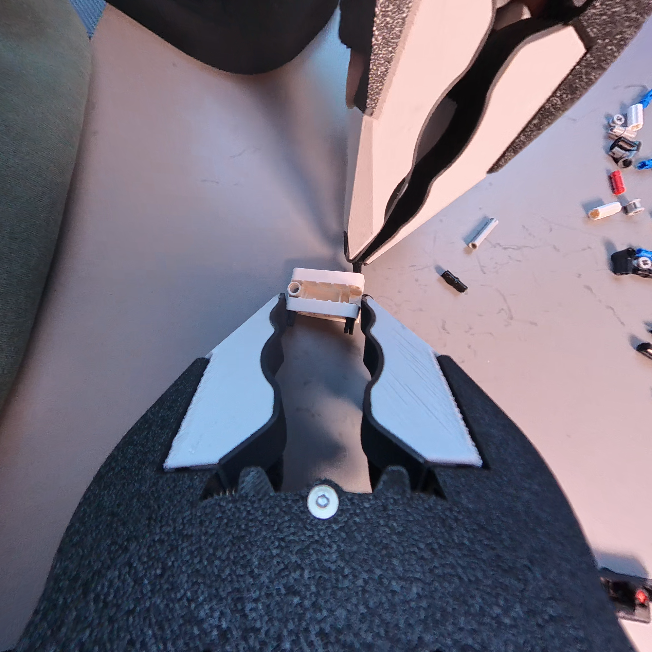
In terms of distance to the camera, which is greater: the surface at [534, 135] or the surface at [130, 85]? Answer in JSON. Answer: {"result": "surface at [130, 85]"}
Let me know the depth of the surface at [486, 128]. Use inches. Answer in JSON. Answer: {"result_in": 4.0}
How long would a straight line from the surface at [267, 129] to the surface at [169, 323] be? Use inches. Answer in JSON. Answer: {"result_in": 5.2}
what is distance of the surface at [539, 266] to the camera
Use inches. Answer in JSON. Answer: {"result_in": 6.7}
